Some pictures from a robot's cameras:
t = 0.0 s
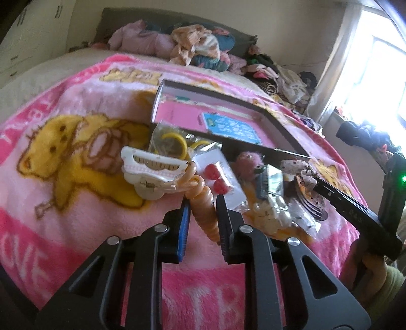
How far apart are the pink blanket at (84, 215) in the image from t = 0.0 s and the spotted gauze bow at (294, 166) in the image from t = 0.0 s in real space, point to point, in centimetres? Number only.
27.0
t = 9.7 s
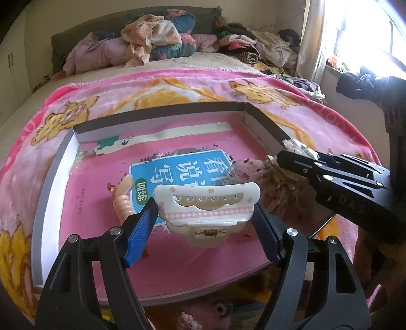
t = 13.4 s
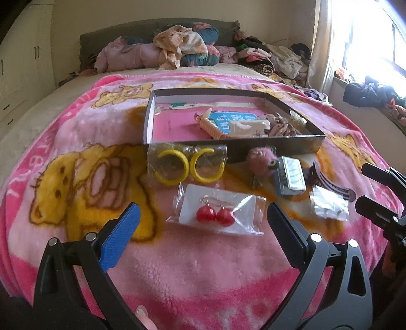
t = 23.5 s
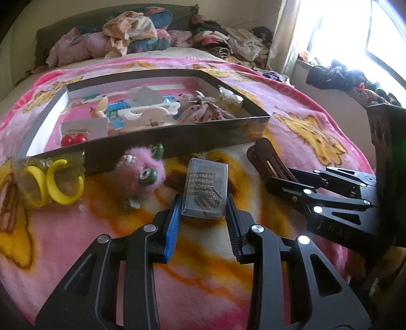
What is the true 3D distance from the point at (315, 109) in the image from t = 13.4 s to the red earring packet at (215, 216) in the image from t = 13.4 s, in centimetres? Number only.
60.0
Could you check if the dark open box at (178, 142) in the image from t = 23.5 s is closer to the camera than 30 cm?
Yes.
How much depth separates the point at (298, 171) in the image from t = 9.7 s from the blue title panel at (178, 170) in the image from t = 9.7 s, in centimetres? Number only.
5.8
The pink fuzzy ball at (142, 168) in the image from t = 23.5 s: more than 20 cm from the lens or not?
No.
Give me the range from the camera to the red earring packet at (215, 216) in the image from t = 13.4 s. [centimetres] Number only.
12.8
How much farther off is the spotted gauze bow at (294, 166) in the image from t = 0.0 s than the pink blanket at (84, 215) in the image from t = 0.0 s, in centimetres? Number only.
10.4
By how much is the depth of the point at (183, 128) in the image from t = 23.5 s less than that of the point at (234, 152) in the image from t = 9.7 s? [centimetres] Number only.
7.7
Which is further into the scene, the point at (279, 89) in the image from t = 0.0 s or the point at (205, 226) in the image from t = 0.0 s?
point at (279, 89) in the image from t = 0.0 s
